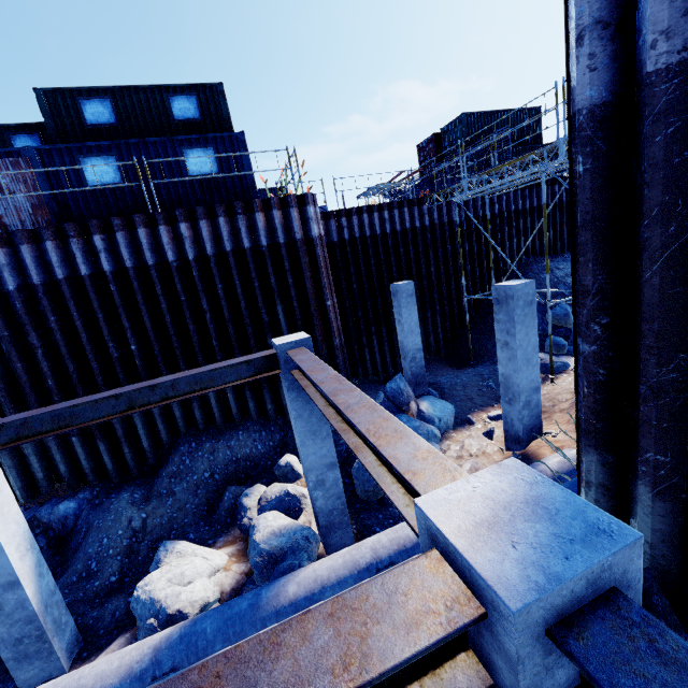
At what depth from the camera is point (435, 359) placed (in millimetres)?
17016

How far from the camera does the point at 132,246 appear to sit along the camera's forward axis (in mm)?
8891

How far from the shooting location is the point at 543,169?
32.5 ft

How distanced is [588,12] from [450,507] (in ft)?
11.9

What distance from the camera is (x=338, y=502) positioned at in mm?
6621

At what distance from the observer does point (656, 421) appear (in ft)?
9.31

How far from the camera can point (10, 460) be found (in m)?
8.67

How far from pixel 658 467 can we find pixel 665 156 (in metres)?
2.45

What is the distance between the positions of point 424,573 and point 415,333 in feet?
36.8

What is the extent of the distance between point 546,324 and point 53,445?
18679 millimetres

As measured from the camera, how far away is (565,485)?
4863 mm

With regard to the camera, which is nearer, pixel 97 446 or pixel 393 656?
pixel 393 656

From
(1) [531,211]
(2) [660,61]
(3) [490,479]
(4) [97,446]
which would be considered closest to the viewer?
(3) [490,479]

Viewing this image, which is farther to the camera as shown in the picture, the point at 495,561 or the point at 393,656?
the point at 495,561

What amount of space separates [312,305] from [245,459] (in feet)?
16.0

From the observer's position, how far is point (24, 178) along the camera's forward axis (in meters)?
9.75

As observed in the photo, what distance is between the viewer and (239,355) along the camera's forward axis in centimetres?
1009

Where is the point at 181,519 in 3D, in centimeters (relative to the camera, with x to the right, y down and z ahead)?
(-397, 428, 838)

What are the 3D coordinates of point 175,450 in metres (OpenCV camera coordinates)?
(-4.73, 3.00, 9.66)

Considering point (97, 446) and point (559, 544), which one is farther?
point (97, 446)

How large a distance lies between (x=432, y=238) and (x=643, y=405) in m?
14.5

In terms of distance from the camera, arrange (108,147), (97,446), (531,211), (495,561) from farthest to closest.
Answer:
(531,211) > (108,147) > (97,446) > (495,561)

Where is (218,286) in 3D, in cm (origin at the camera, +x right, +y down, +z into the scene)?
(-350, -161, 960)
